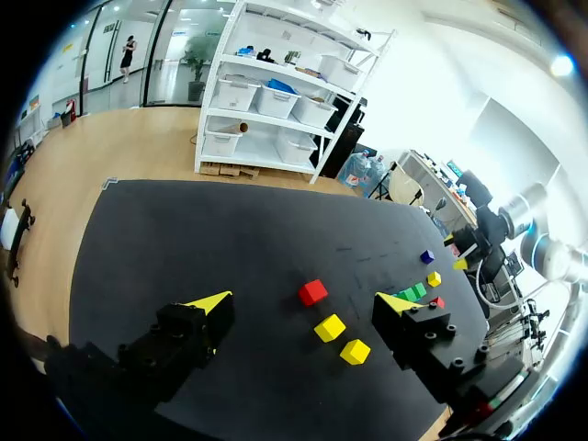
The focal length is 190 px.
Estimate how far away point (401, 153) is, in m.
2.538
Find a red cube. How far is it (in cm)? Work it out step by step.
Position in the image: (313, 291)
Edges: (300, 299), (323, 286)
Span in the image = √((323 - 300)² + (299 - 286)²) = 26 px
True span ≈ 4.0 cm
Depth = focal length · true span / span in the image = 190 · 4.0 / 26 = 29.2 cm
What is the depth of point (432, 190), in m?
2.541
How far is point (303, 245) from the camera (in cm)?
37.3
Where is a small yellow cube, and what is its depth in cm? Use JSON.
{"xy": [434, 279], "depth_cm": 44.1}
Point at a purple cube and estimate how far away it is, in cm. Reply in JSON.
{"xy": [427, 257], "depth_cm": 50.4}
